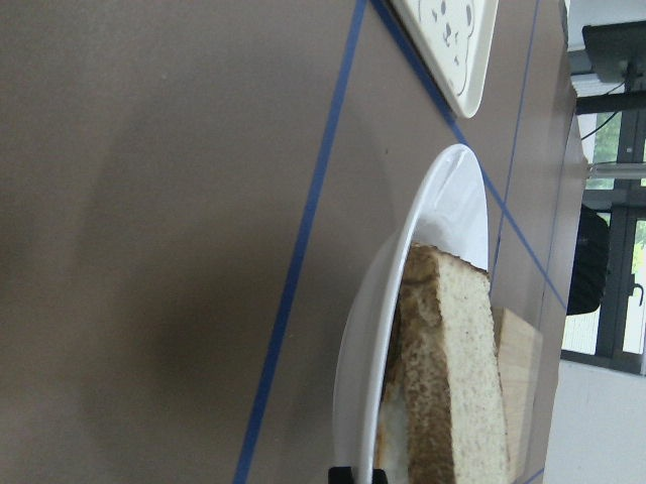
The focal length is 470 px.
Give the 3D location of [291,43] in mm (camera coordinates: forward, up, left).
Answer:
(222, 95, 15)

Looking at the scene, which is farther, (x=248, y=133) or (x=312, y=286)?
(x=312, y=286)

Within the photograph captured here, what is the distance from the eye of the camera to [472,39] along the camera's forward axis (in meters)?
0.416

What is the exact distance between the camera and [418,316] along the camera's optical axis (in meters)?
0.180

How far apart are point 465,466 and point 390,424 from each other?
0.034 m

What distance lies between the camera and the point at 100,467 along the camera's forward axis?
0.159 m

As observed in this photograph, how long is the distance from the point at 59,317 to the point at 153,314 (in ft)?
0.115

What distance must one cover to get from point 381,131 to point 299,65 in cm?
8.6

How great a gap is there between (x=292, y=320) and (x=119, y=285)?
0.100 metres

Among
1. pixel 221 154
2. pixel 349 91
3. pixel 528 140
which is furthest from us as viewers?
pixel 528 140

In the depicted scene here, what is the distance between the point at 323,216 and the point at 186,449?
13.1 cm

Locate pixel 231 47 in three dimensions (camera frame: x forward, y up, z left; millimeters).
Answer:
(191, 80, 37)

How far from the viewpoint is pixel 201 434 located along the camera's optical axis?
7.85 inches

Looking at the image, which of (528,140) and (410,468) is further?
(528,140)

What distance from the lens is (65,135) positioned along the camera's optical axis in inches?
5.52

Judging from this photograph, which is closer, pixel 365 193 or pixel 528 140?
pixel 365 193

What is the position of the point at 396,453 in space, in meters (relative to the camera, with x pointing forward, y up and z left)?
(0.173, -0.077, -0.027)

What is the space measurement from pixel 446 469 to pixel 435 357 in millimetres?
40

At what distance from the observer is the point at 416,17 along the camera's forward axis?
1.029ft

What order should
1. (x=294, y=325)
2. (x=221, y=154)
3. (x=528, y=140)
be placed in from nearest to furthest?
(x=221, y=154), (x=294, y=325), (x=528, y=140)

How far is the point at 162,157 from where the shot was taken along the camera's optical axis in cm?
16.9

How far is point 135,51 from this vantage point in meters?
0.157

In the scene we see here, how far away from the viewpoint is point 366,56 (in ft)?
0.911
